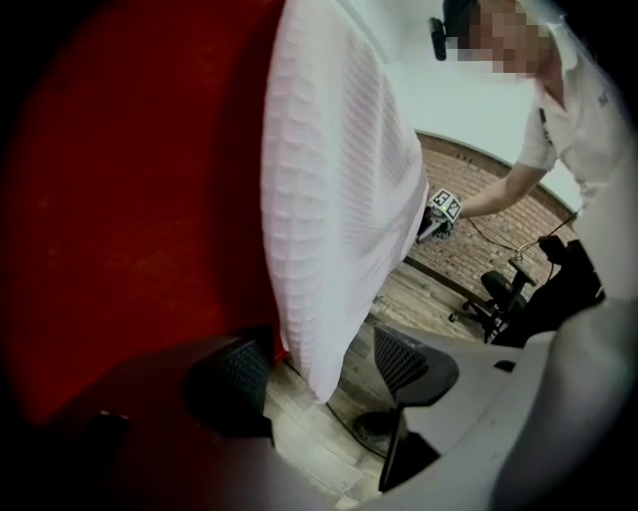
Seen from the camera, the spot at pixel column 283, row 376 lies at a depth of 51cm.
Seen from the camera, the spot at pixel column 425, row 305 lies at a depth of 108cm.
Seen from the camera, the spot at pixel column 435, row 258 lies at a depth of 146cm.
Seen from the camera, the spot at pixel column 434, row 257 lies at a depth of 146cm.
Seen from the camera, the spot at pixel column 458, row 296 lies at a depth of 128cm.
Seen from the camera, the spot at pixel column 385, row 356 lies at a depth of 7cm.
